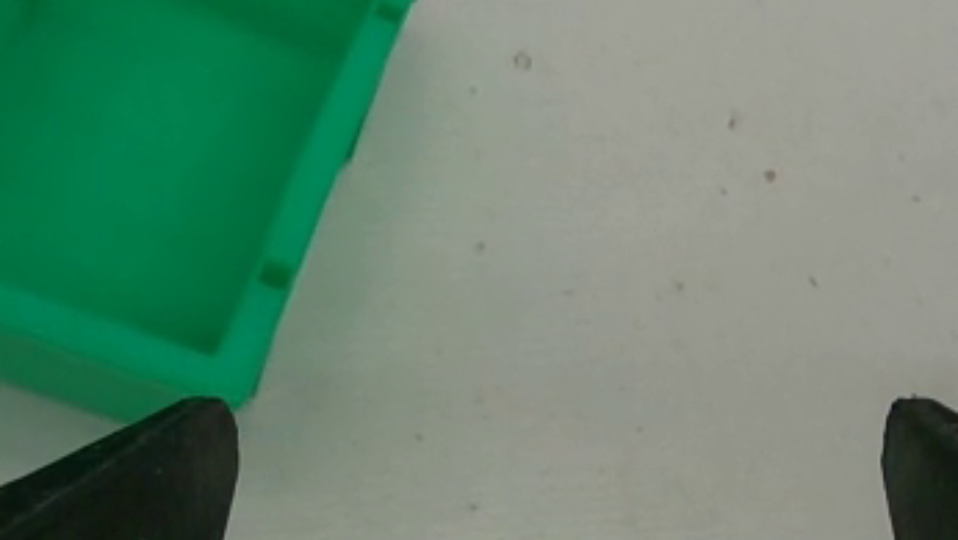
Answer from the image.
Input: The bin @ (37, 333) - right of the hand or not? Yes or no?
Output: No
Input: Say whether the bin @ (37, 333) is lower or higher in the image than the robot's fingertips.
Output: The bin @ (37, 333) is higher in the image.
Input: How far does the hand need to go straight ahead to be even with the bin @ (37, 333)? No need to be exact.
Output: Around 8 cm forward.
